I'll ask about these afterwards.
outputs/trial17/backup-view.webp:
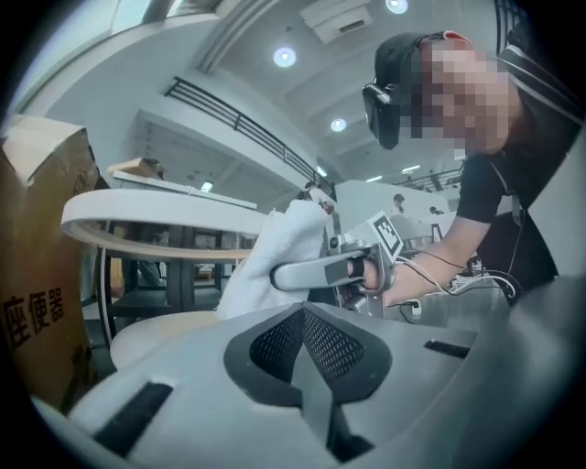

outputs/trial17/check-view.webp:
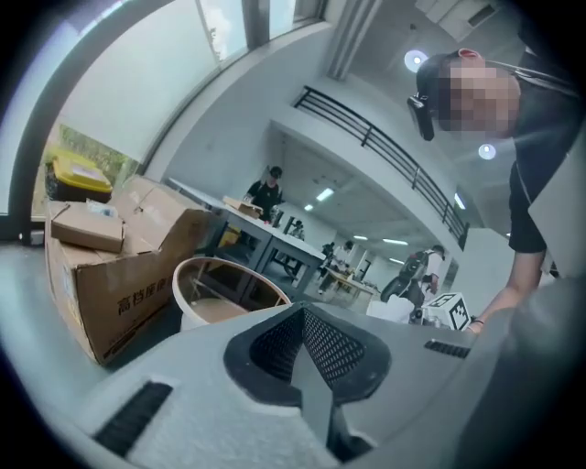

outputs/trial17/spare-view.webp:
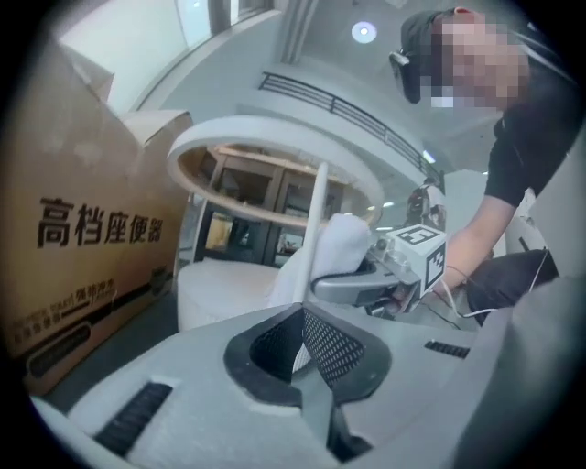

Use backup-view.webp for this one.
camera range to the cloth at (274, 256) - 5.1 in
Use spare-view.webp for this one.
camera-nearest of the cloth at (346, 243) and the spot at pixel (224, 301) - the cloth at (346, 243)
